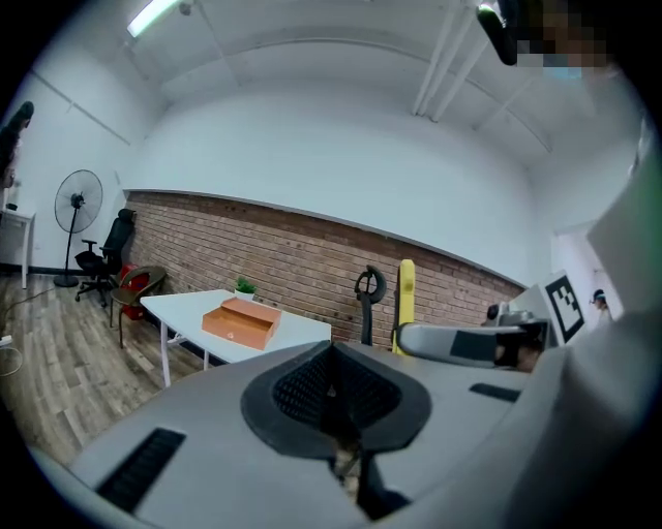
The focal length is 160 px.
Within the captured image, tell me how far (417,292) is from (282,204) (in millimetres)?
1217

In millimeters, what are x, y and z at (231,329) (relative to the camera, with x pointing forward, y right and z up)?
(450, -338, -218)

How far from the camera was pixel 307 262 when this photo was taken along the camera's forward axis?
1143mm

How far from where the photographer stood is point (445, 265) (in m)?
1.151

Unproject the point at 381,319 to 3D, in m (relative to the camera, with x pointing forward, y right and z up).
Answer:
(1.126, 0.375, -0.425)

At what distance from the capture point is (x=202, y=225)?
1.171m

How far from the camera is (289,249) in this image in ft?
3.771

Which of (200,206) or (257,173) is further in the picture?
(200,206)

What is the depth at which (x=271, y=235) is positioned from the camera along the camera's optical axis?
3.797 feet

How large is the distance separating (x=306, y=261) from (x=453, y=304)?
1289 mm

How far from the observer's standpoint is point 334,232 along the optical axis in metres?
1.159

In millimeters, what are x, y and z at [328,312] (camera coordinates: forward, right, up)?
(1120, -27, -357)

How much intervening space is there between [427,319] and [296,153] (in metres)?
1.706

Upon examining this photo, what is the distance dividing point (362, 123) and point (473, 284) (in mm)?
1763

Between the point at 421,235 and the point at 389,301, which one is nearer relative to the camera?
the point at 421,235

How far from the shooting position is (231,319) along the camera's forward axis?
581 mm

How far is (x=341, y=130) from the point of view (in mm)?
1083

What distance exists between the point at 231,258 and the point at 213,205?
567 millimetres

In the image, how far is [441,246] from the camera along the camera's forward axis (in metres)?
1.030

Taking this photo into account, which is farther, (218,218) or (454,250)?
(218,218)

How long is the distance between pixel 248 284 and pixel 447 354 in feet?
2.911
